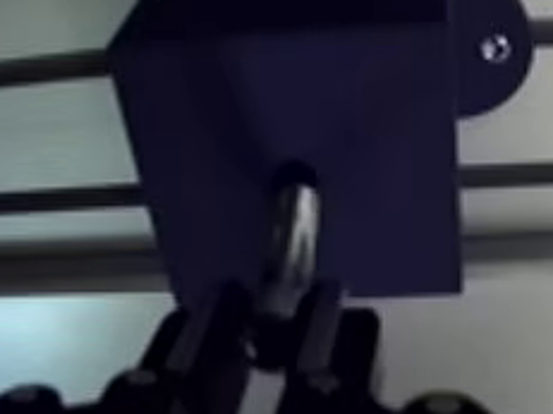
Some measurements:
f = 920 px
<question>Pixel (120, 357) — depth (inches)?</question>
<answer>13.4</answer>
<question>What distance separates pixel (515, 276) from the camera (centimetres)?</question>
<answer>29.8</answer>
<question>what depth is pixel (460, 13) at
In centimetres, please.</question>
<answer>24.3</answer>
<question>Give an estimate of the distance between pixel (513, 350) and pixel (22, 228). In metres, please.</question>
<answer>0.182</answer>
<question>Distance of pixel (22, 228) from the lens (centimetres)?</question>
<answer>32.3</answer>
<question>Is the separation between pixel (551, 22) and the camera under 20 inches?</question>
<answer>yep</answer>
